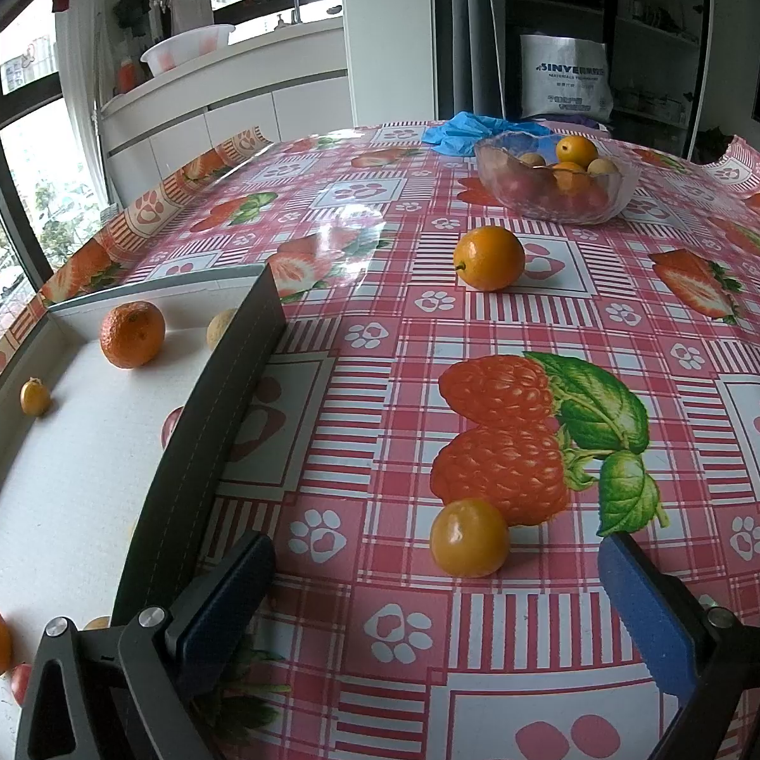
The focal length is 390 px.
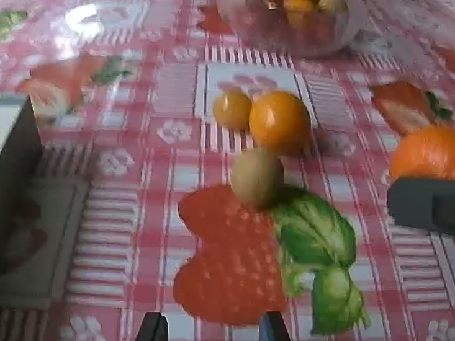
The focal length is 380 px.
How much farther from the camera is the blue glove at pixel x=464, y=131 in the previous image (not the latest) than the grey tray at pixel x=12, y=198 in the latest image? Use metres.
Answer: 0.185
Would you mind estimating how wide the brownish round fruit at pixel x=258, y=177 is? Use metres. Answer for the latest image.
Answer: 0.025
